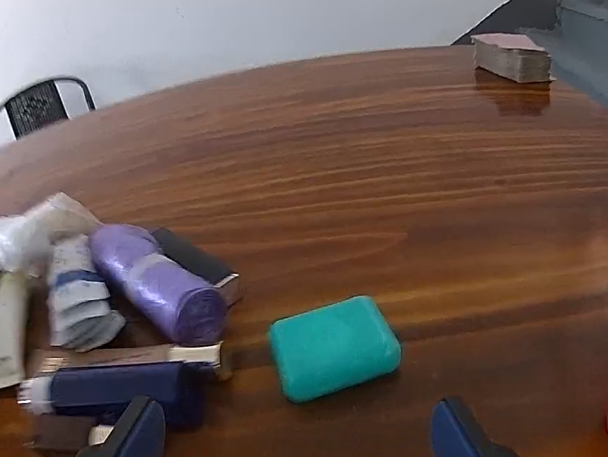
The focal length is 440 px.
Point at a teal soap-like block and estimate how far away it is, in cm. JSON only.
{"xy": [336, 345], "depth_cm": 17.9}
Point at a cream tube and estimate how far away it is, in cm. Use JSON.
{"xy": [1, 336], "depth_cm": 22.2}
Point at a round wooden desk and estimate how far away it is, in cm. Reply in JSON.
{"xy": [447, 199], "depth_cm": 27.5}
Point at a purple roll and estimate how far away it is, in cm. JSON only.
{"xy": [161, 282], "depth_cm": 20.7}
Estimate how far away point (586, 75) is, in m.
1.03
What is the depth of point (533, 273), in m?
0.21
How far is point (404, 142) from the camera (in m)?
0.35
